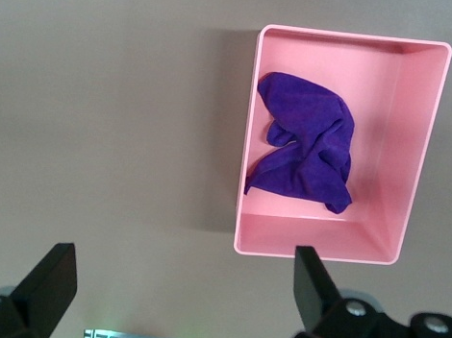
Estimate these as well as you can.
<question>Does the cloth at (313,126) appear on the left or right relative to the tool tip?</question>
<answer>Right for the cloth at (313,126).</answer>
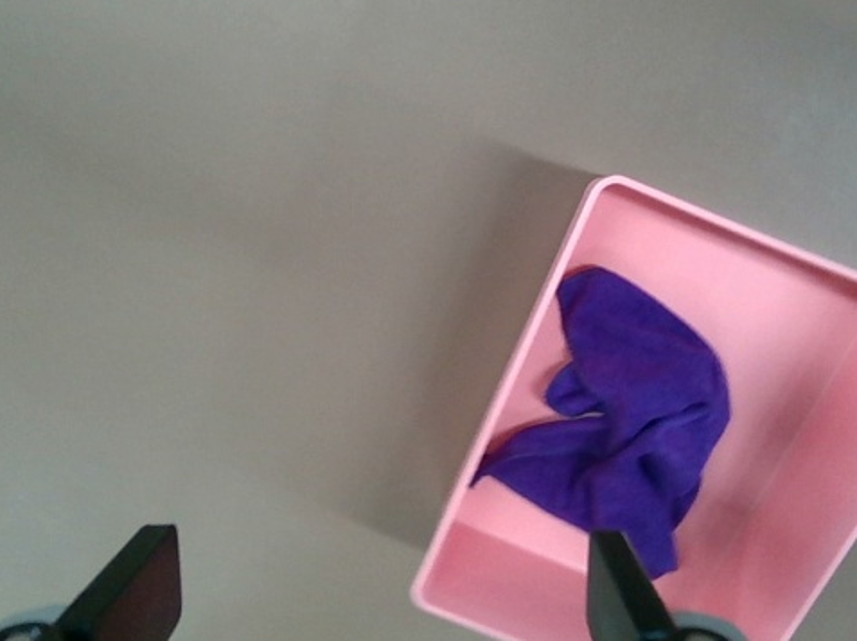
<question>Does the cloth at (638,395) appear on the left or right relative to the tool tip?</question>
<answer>Right for the cloth at (638,395).</answer>
